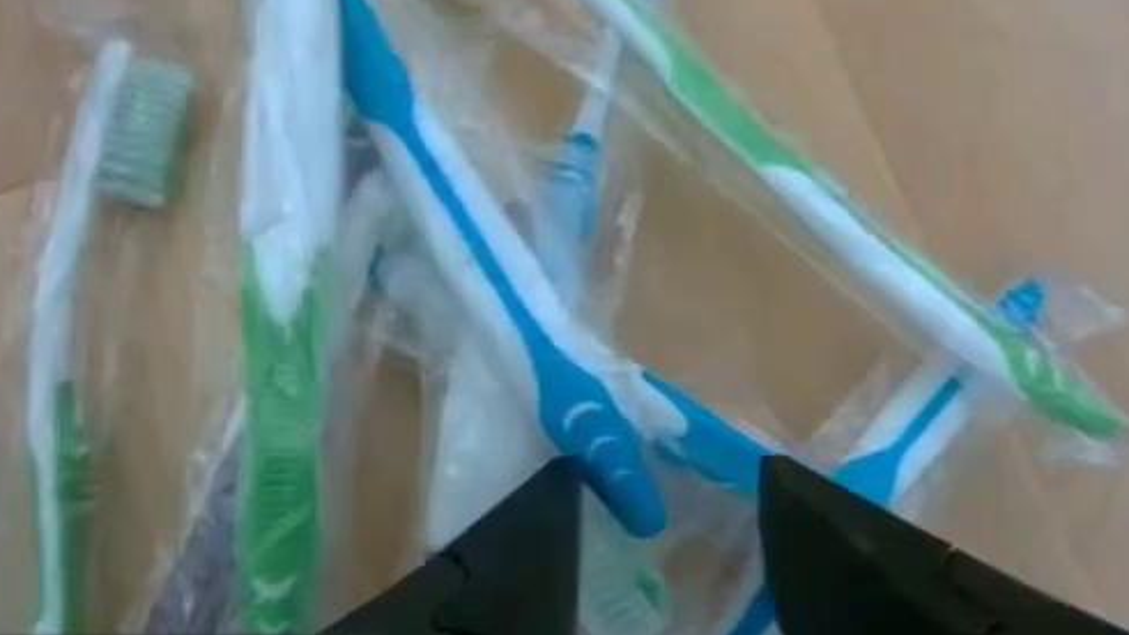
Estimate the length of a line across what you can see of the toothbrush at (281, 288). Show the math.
Actual size: about 1.2 cm
Edge pixels: (242, 287), (329, 290)
Size in pixels = sqrt((329 - 242)^2 + (290 - 287)^2) = 87 px
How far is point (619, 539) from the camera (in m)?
0.121
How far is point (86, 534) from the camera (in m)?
0.123
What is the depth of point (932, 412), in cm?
13.5
